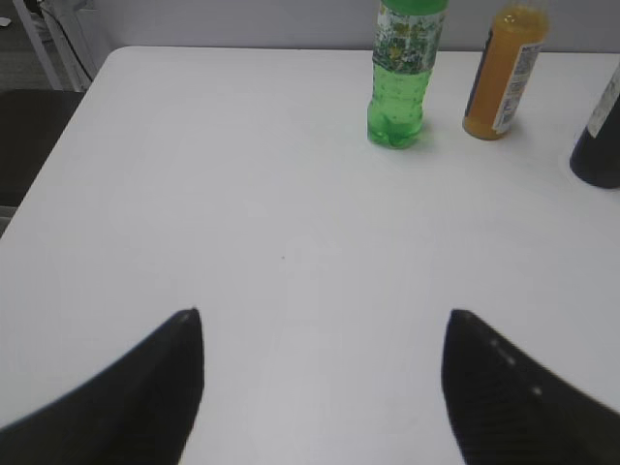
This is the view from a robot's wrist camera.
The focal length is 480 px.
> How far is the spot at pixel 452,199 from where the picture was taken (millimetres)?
Roughly 446 mm.
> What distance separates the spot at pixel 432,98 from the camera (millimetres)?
Roughly 560 mm.
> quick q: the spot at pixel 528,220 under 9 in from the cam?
Nope.
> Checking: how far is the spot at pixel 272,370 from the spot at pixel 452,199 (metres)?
Roughly 0.234 m.
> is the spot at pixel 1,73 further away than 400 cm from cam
Nope.
